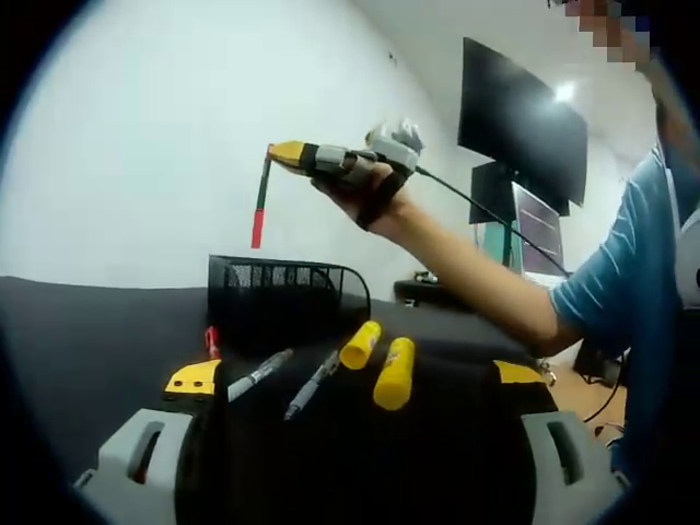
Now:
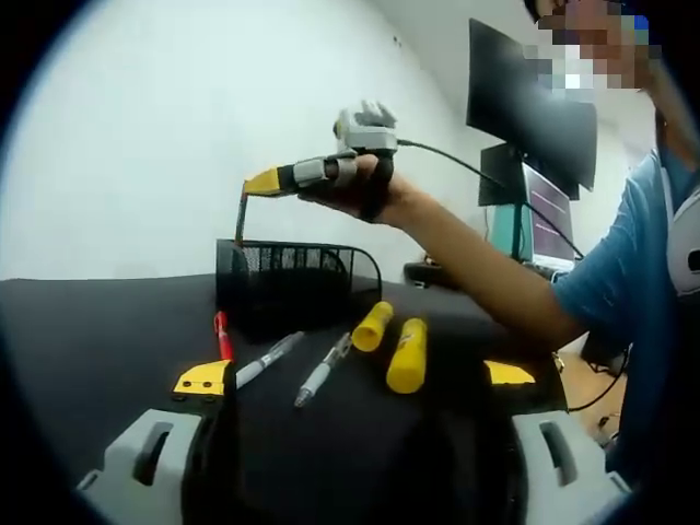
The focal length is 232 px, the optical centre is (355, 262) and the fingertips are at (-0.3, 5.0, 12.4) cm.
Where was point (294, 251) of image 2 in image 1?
[285, 269]
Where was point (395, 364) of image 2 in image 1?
[382, 382]
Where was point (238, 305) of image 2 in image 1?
[230, 321]
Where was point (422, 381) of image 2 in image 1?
[408, 398]
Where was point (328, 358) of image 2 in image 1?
[316, 375]
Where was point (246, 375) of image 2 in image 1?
[237, 390]
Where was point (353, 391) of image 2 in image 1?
[340, 407]
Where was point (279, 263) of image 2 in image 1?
[270, 279]
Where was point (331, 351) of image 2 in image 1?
[320, 369]
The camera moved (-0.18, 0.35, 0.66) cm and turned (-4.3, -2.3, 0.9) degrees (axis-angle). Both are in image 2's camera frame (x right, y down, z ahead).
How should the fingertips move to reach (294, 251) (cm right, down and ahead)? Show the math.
Same point in image 1: (285, 269)
Lens distortion: small
With the camera's turn undone = (285, 269) rotated by (4.3, 2.3, -0.9) degrees = (295, 253)
Shift in y = 253 - 251 = 2 px, too small to triangulate
Estimated depth: about 31.8 cm
Right of the camera: about -8.5 cm
Down from the camera: about -1.6 cm
From the fingertips = (right, down, depth) - fingertips = (-8.5, -1.6, 31.8) - (-0.3, 5.0, 12.4) = (-8.2, -6.6, 19.4) cm
Between the fingers? no
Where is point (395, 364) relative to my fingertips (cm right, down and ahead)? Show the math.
Same point in image 1: (382, 382)
Lens distortion: small
With the camera's turn undone = (382, 382) rotated by (4.3, 2.3, -0.9) degrees = (392, 361)
Shift in x = 392 - 395 = -3 px, too small to triangulate
Estimated depth: about 16.3 cm
Right of the camera: about 3.0 cm
Down from the camera: about 7.8 cm
From the fingertips = (right, down, depth) - fingertips = (3.0, 7.8, 16.3) - (-0.3, 5.0, 12.4) = (3.3, 2.8, 3.9) cm
Between the fingers? no
